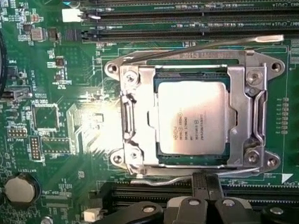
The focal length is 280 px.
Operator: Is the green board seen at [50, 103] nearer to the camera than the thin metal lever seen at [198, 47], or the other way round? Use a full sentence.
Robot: Checking the thin metal lever seen at [198, 47] against the green board seen at [50, 103], the one with less depth is the thin metal lever.
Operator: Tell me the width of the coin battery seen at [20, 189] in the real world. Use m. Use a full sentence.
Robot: A gripper closing on the coin battery seen at [20, 189] needs an opening of about 0.023 metres.
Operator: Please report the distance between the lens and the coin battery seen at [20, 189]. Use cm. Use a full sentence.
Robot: In this image, the depth of the coin battery seen at [20, 189] is roughly 17.7 centimetres.
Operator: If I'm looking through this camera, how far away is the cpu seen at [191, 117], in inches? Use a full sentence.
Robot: The range from the camera to the cpu seen at [191, 117] is 6.2 inches.
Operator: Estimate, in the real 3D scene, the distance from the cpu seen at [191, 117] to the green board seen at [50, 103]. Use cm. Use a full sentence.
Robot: The actual distance between the cpu seen at [191, 117] and the green board seen at [50, 103] is close to 8.8 centimetres.
